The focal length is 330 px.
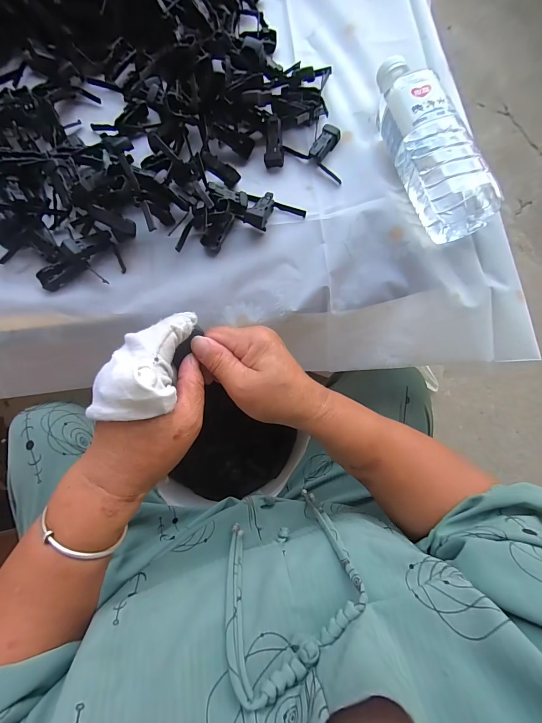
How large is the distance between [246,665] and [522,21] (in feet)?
6.419

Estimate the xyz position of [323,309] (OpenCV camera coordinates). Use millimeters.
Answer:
(54, -54, 345)

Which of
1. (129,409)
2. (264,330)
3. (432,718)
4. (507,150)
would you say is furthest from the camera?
(507,150)

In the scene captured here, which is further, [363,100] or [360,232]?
[363,100]

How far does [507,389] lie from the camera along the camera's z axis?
841mm

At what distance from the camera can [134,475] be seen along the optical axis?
0.219 m

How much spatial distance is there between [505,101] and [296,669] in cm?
157.9

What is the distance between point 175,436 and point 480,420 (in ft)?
2.815

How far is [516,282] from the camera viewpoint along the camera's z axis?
13.35 inches

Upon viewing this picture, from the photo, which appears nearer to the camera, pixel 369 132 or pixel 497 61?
pixel 369 132

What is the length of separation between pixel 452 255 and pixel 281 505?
32.0cm

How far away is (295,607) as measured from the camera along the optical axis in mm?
201

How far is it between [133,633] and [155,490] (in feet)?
0.799

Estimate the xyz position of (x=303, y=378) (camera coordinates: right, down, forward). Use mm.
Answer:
(25, 13, 263)

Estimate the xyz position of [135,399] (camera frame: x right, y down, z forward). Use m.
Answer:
(-0.081, 0.023, 0.201)

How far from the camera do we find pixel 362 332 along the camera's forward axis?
352 mm

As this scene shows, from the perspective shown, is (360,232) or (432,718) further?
(360,232)

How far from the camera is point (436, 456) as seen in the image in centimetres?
29.5

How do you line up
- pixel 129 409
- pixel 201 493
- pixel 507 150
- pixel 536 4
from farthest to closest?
pixel 536 4, pixel 507 150, pixel 201 493, pixel 129 409

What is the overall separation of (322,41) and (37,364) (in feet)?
1.709

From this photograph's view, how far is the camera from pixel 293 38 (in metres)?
0.428

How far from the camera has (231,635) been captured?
190mm

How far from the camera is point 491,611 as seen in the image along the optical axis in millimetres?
173
